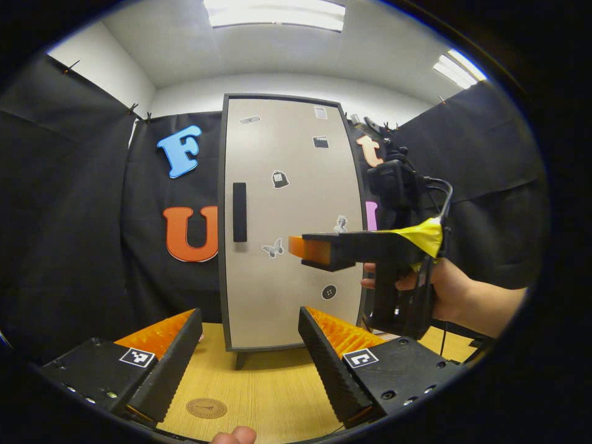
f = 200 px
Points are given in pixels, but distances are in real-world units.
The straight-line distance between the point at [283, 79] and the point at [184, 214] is 158.4 cm.
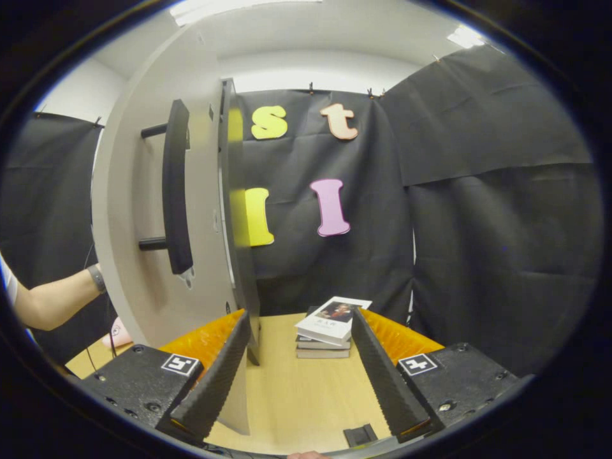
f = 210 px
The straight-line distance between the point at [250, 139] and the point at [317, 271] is 77.2 cm.
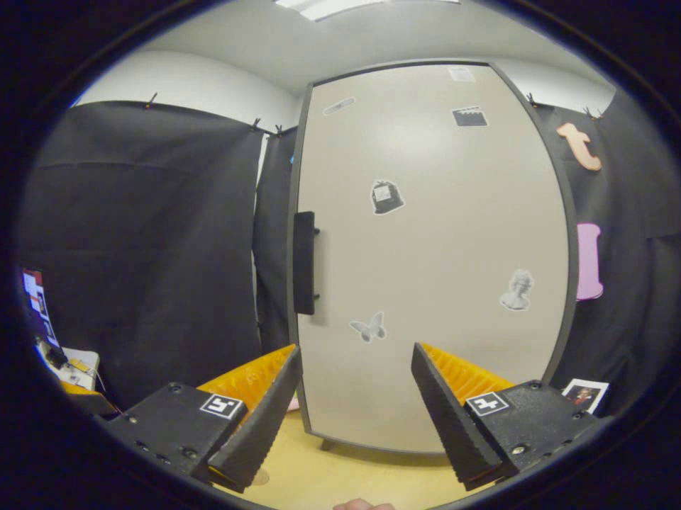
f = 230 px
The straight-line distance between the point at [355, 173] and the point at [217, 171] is 97.9 cm.
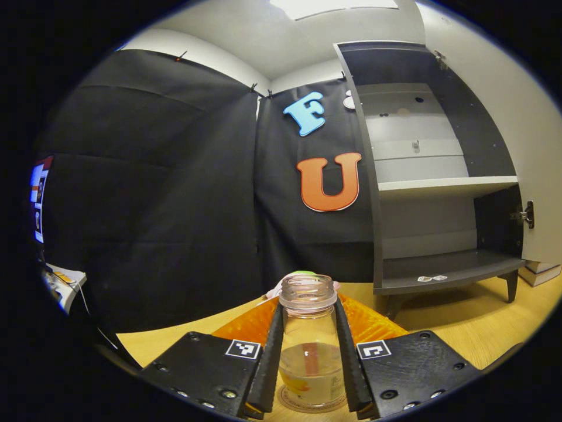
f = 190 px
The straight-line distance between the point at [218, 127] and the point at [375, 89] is 82.1 cm.
